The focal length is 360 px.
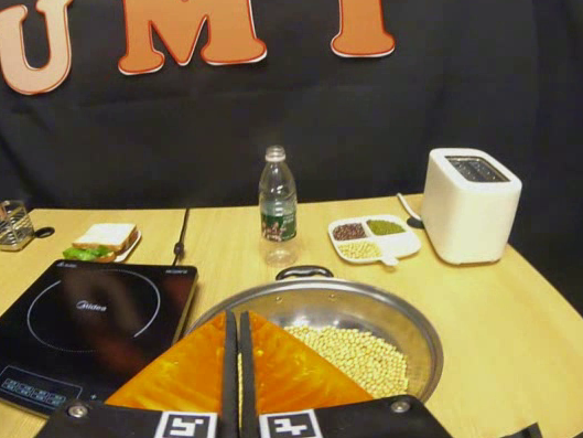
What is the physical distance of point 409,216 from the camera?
68.6 centimetres

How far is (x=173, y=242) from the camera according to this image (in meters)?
0.625

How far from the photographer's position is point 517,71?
0.731 m

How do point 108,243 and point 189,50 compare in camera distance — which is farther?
point 189,50

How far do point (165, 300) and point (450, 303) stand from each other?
1.201 ft

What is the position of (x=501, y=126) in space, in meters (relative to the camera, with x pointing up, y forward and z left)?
(0.245, 0.794, -0.575)

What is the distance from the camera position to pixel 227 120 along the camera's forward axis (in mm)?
757

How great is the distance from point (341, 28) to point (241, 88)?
279 millimetres

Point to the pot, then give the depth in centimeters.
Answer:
(348, 308), 38.6 centimeters

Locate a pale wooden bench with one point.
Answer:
[519,341]

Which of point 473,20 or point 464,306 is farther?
point 473,20

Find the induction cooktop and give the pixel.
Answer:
(82, 324)

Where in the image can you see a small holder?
[9,225]

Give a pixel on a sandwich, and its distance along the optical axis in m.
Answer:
[101, 238], 0.542 m

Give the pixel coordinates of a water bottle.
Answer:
[279, 192]

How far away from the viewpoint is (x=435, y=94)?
2.524ft

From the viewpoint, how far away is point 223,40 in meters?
0.662

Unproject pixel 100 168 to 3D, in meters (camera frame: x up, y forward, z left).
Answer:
(0.132, 0.776, 0.472)

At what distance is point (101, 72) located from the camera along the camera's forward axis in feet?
2.168

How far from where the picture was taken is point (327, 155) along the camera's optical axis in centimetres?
82.2

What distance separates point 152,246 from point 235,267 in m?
0.171

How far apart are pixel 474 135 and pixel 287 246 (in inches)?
24.33
